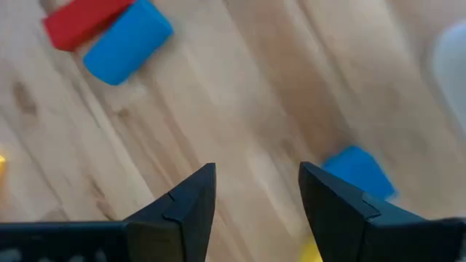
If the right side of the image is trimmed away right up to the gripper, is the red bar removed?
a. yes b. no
b.

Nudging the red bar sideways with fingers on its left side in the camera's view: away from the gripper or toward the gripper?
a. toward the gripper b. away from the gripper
a.

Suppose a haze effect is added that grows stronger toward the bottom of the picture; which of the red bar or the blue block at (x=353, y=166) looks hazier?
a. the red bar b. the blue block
b.

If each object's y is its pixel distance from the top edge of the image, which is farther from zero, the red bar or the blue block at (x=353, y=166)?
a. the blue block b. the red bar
a.

